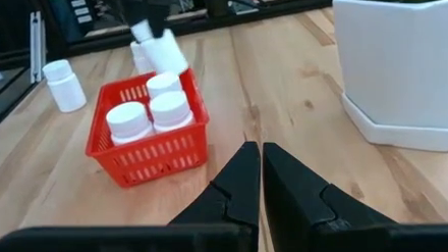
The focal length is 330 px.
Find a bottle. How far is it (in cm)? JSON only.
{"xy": [64, 84], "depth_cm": 47.8}
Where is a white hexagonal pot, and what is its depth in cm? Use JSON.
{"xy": [416, 47], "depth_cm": 24.8}
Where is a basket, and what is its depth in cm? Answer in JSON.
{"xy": [138, 161], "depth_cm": 31.4}
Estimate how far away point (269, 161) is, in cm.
8.9
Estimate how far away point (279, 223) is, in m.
0.082
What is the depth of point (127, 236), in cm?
3.3
